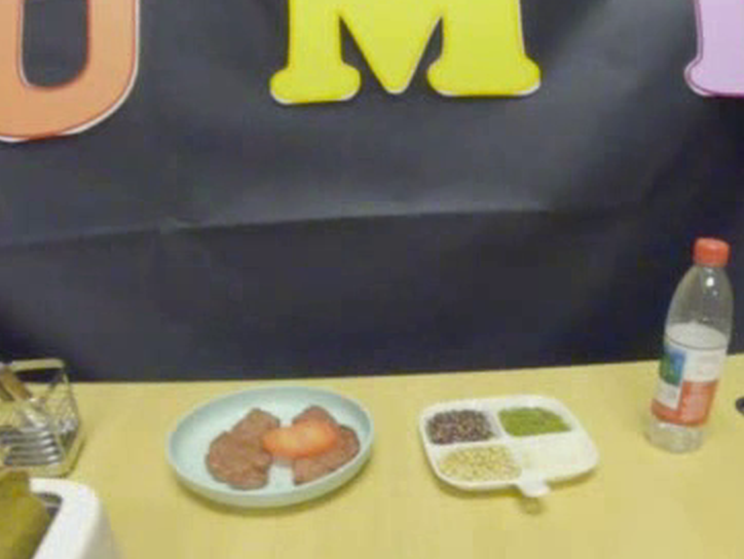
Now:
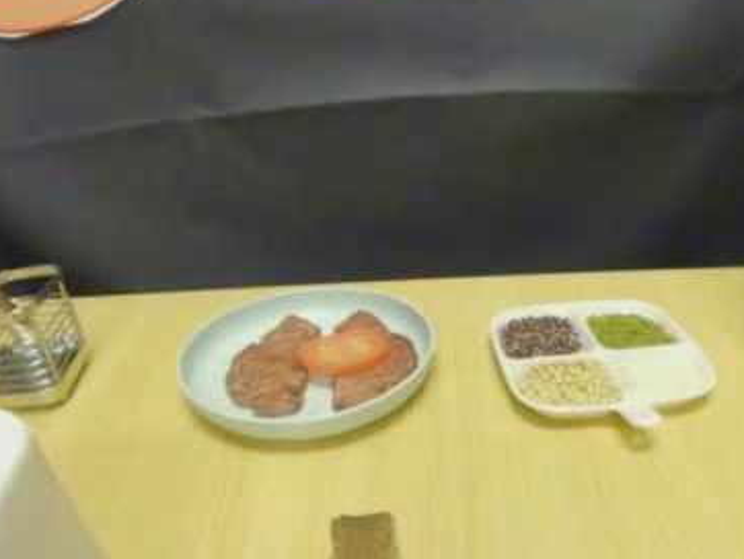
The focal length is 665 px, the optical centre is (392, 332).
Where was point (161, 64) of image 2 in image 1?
[141, 178]
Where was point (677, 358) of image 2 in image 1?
[568, 443]
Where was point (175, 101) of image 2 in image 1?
[153, 212]
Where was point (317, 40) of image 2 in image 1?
[279, 160]
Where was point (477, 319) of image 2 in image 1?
[409, 413]
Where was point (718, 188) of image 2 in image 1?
[623, 290]
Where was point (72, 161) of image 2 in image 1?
[61, 259]
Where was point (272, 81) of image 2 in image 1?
[237, 198]
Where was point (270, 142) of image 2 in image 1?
[234, 252]
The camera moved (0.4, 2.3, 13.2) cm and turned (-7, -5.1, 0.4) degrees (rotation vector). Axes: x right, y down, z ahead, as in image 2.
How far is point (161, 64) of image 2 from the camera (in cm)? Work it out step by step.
In image 1: (141, 178)
Lens distortion: too large to triangulate
Depth by eye ≈ 67.6 cm
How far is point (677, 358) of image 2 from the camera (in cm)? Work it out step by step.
In image 1: (568, 443)
Lens distortion: too large to triangulate
Depth by eye ≈ 48.7 cm
